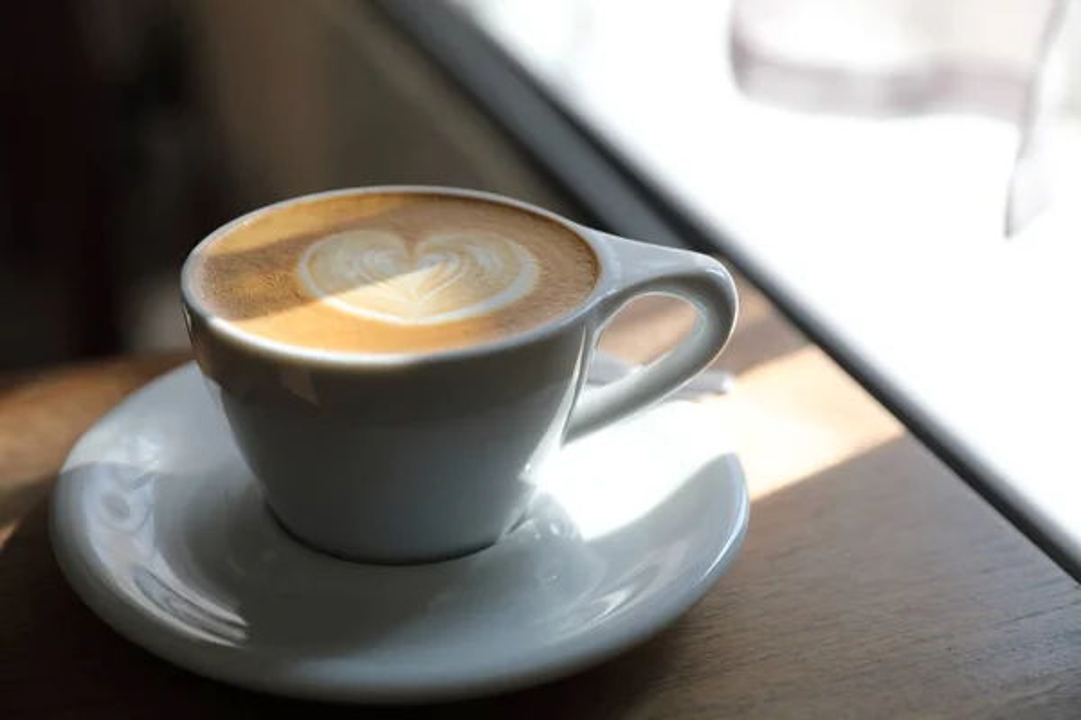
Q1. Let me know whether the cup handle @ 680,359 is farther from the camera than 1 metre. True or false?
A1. false

